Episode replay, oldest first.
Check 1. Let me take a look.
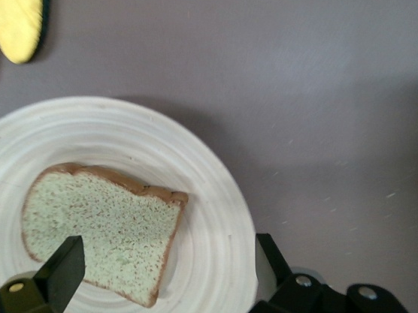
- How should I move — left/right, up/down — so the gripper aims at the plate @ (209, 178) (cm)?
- 2.9 cm to the right, then 1.2 cm up
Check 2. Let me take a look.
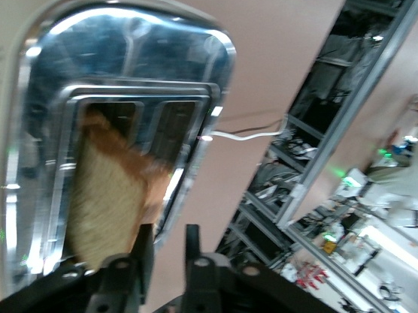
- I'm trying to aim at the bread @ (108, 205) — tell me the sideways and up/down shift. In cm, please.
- 3.8 cm to the left, then 1.5 cm up
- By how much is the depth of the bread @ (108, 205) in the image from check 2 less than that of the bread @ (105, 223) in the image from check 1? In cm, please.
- 9.5 cm
